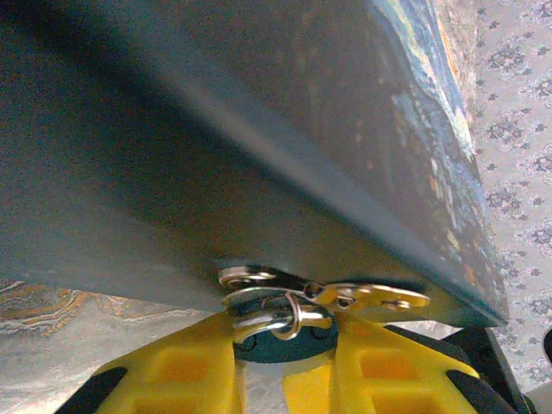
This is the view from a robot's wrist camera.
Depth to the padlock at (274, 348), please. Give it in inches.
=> 3.2 inches.
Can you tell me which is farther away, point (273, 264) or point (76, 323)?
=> Point (76, 323), by depth.
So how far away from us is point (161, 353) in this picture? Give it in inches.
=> Somewhere near 2.7 inches.
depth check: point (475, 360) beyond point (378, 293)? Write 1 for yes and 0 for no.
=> 1
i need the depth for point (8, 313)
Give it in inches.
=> The camera is 3.7 inches from point (8, 313).
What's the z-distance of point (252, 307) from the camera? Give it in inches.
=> Maybe 3.2 inches.
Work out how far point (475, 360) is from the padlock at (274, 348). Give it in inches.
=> It's about 4.7 inches.
